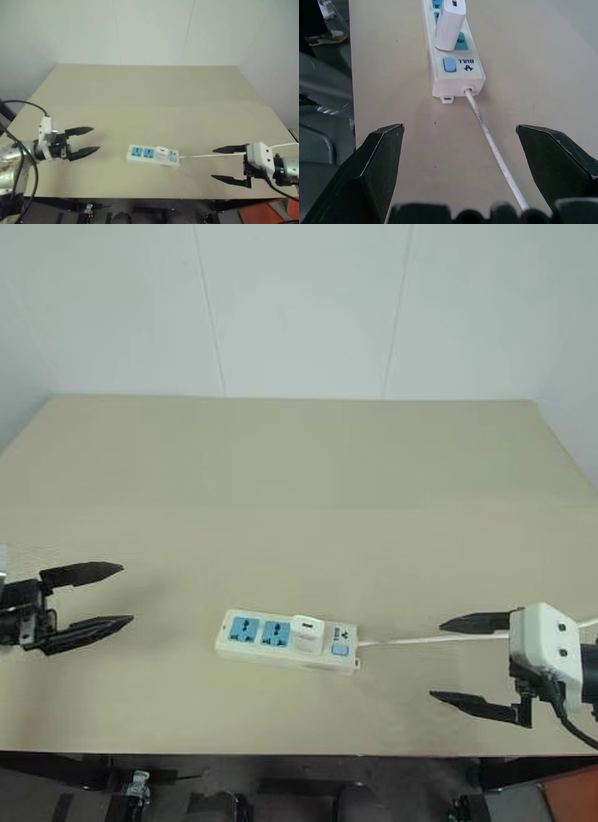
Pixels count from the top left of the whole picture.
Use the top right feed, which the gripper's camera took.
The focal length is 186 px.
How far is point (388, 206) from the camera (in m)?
0.074
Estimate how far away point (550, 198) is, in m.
0.073
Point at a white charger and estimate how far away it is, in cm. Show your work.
Location: (450, 19)
Endpoints: (437, 21), (461, 27)
Span in the image = √((461 - 437)² + (27 - 21)²) = 25 px
True span ≈ 2.3 cm
Depth = focal length · true span / span in the image = 186 · 2.3 / 25 = 17.1 cm
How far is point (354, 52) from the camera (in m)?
0.230
